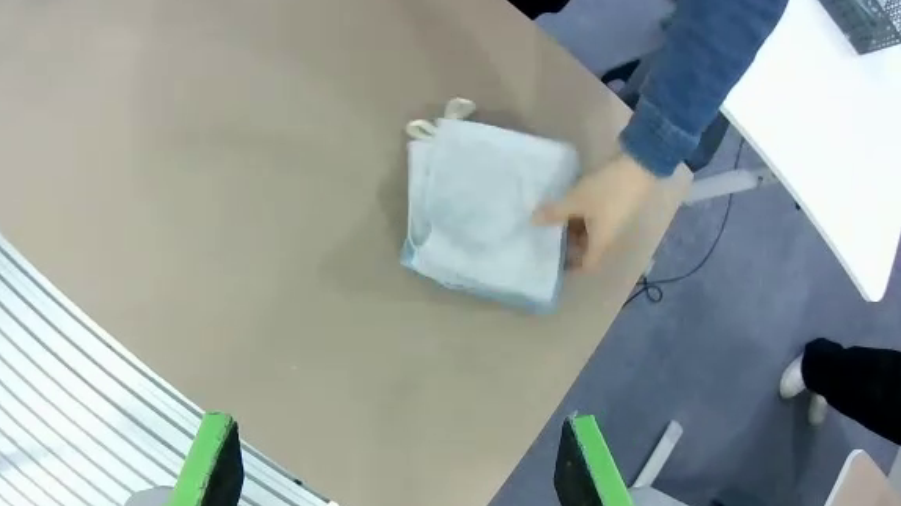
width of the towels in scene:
17.1 cm.
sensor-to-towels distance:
57.9 cm.
